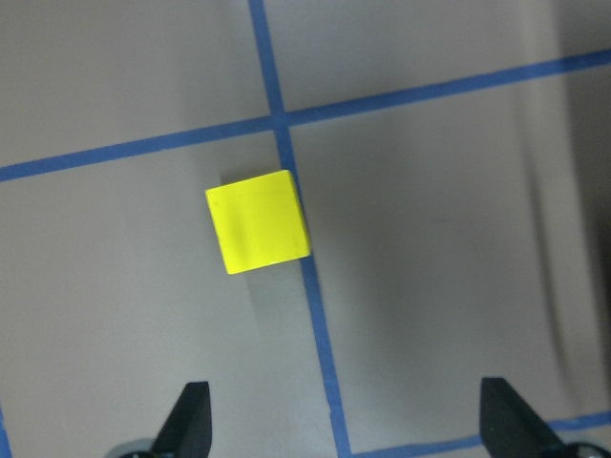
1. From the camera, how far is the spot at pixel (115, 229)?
30.2 cm
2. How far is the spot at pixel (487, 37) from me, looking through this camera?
29.2 cm
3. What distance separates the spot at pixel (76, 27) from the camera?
29.4 cm
